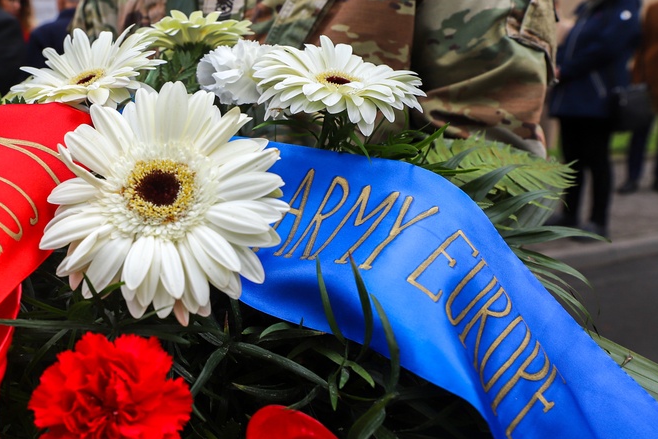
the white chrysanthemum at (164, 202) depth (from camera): 37.4 centimetres
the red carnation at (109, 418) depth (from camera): 32.8 centimetres
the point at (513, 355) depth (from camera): 39.9 centimetres
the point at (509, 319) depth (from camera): 40.7 centimetres
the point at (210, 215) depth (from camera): 36.4 centimetres
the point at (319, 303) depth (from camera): 40.1 centimetres
